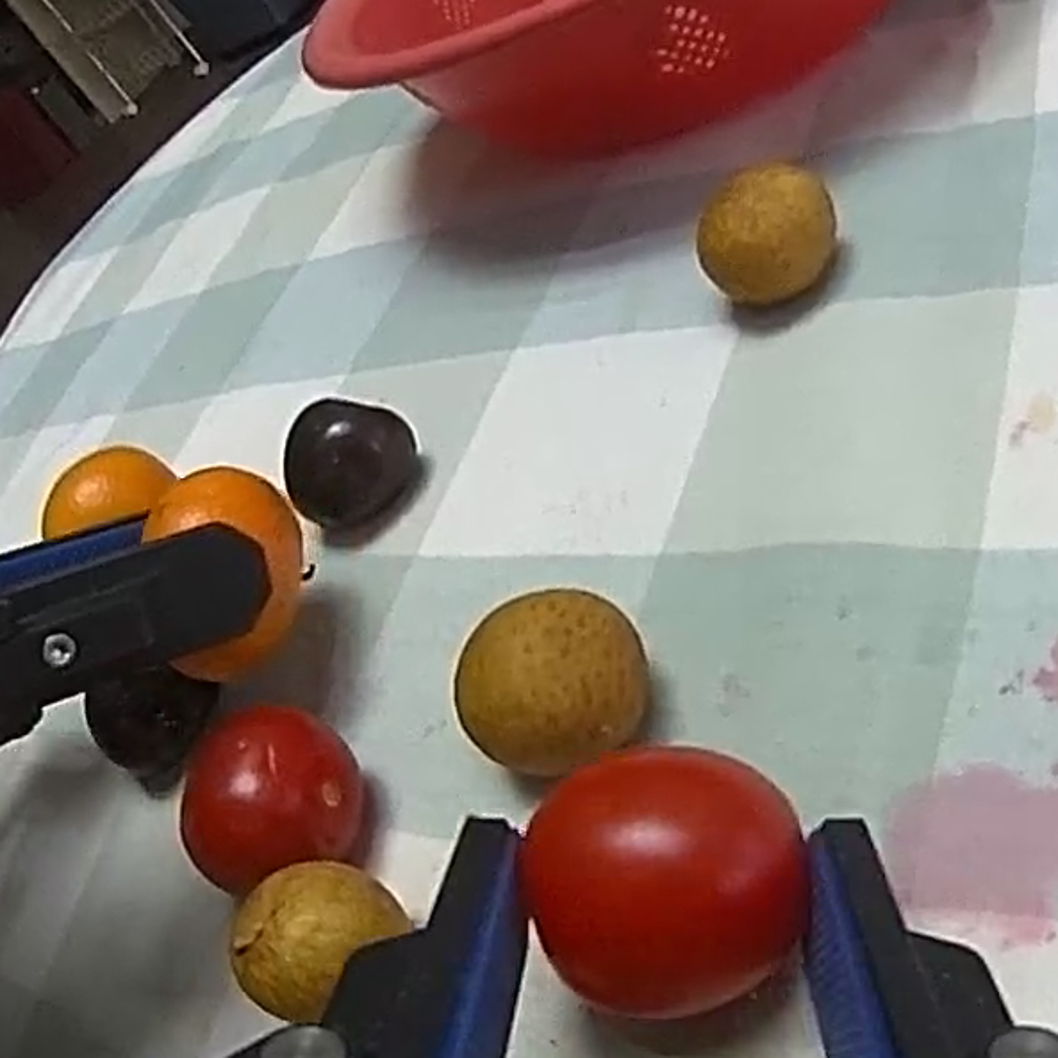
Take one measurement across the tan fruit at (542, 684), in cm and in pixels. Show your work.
Actual span ≈ 2.9 cm
Endpoints: (457, 724), (642, 640)
Span in the image = √((642 - 457)² + (724 - 640)²) = 203 px
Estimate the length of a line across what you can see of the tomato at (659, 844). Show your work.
Actual span ≈ 3.1 cm
Endpoints: (639, 745), (694, 1017)
Span in the image = √((694 - 639)² + (1017 - 745)²) = 278 px
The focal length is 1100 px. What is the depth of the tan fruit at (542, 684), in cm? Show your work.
Distance = focal length × actual span / span in the image = 1100 × 2.9 / 203 = 15.7 cm
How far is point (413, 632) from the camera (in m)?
0.198
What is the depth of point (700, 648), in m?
0.167
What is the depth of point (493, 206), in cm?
27.9
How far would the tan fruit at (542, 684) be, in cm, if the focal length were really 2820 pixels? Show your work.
Distance = focal length × actual span / span in the image = 2820 × 2.9 / 203 = 40.3 cm
